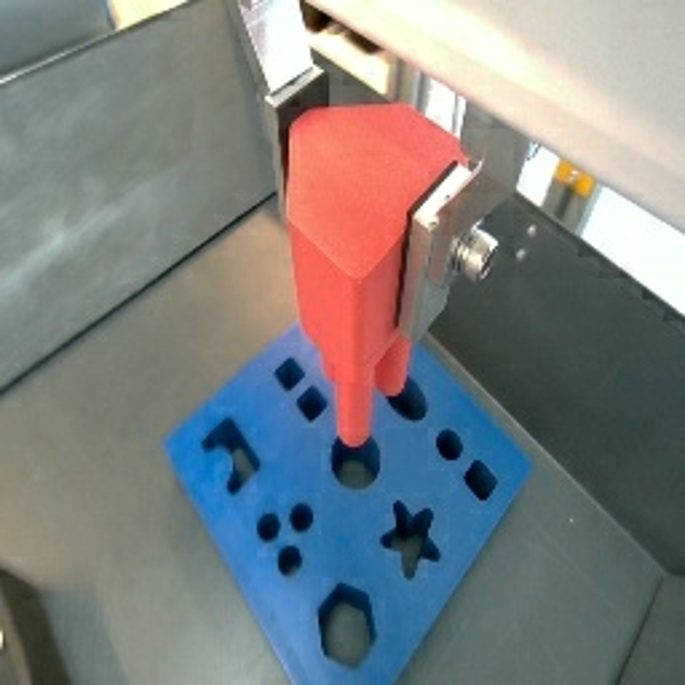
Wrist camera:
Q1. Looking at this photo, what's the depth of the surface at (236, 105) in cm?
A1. 54.9

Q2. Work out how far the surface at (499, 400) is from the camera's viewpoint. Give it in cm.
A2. 43.2

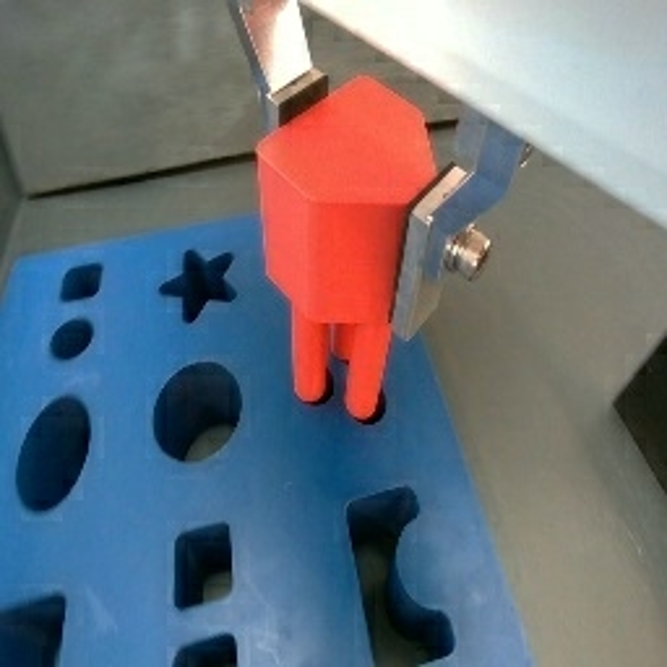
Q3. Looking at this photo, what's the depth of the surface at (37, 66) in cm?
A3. 33.8

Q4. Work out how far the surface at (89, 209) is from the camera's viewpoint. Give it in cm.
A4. 34.8

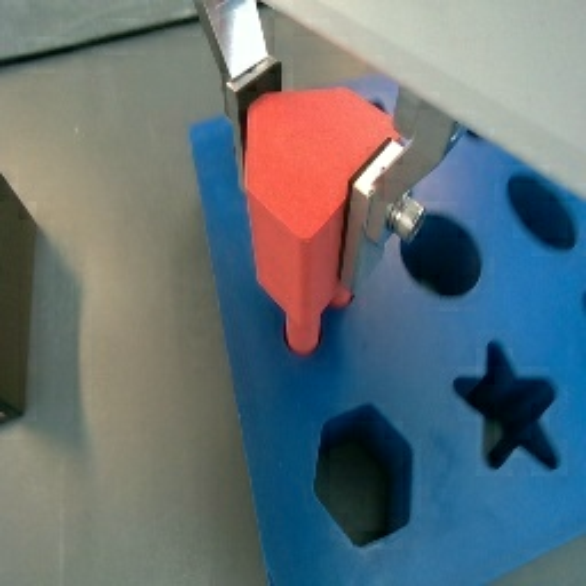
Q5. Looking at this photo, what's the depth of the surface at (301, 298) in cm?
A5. 12.7

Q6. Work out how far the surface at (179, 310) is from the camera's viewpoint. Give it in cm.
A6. 23.6

